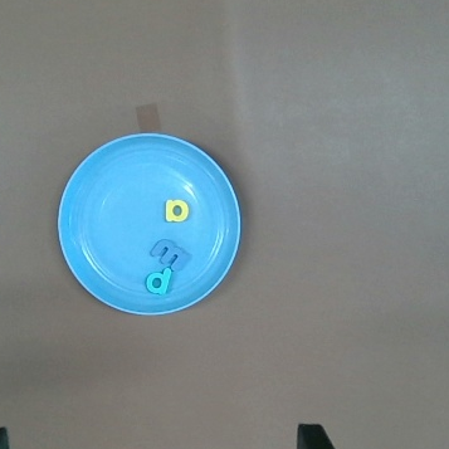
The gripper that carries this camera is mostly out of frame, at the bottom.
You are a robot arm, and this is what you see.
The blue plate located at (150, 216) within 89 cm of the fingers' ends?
Yep.

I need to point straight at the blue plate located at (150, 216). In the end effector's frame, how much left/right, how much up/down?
3.1 cm left, 6.6 cm up.

